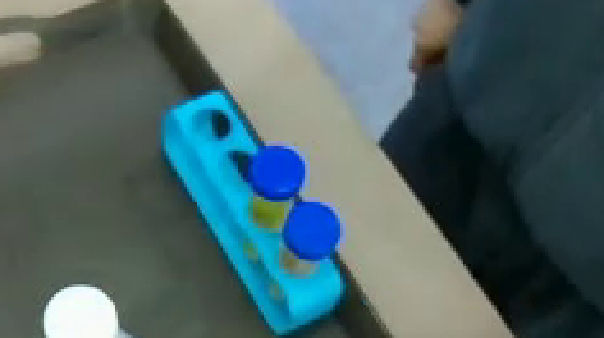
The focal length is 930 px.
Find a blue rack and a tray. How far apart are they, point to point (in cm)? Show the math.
Blue rack: pixel (211, 147), depth ≈ 62.3 cm
Tray: pixel (6, 185), depth ≈ 67.0 cm
Offset in the image plane ≈ 15.0 cm
Depth offset = 67.0 - 62.3 = 4.7 cm
Total distance = sqrt(offset in the image plane^2 + depth offset^2) = sqrt(15.0^2 + 4.7^2) = 15.7 cm
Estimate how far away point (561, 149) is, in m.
0.618
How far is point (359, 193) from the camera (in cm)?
68.6
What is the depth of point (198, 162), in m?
0.634
